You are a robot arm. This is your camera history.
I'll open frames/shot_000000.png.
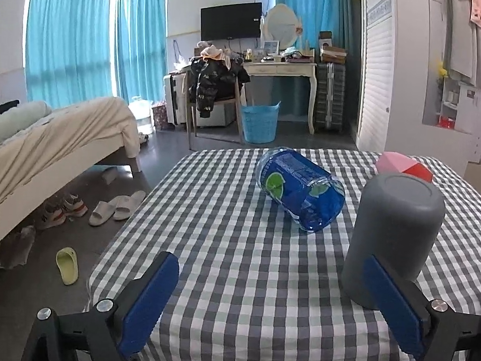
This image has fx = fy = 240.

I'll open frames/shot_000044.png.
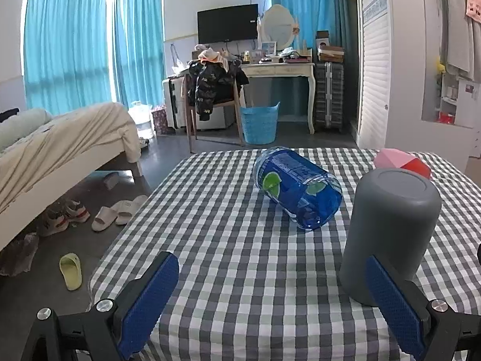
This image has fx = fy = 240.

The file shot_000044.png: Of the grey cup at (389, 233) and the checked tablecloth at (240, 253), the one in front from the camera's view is the grey cup.
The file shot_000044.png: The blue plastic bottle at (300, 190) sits 248 millimetres from the camera.
